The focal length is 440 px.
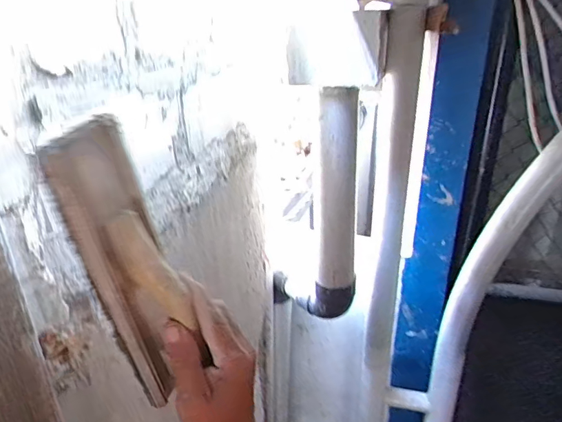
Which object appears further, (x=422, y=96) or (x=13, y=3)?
(x=422, y=96)

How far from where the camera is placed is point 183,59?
0.755m

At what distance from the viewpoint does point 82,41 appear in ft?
1.699

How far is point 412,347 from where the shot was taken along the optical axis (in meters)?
1.602

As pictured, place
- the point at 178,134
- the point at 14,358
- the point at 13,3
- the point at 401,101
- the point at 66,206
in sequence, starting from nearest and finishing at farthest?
the point at 66,206, the point at 14,358, the point at 13,3, the point at 178,134, the point at 401,101

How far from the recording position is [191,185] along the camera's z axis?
788 mm

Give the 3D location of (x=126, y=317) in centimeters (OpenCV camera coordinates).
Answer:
(-12.9, 8.9, 36.6)

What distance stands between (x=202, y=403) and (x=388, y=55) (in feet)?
3.173

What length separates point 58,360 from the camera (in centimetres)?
50.0

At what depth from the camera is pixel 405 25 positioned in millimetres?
1054

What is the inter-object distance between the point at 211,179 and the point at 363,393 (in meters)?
1.350

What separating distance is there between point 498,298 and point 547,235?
27.9 centimetres

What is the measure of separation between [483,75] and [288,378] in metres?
1.323

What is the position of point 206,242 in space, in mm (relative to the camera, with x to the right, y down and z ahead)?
(-145, 61, 854)

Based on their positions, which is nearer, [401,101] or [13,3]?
[13,3]

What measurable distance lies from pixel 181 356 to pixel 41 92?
0.315m

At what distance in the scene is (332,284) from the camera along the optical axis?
1229 mm

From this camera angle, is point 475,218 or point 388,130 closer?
point 388,130

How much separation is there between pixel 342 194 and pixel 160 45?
62.0 centimetres

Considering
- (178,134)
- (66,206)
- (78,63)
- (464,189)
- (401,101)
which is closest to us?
(66,206)

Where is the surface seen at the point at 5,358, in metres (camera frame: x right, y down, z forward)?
(-0.229, 0.122, 0.364)

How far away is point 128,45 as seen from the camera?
1.978 feet

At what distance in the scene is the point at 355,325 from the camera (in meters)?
1.614
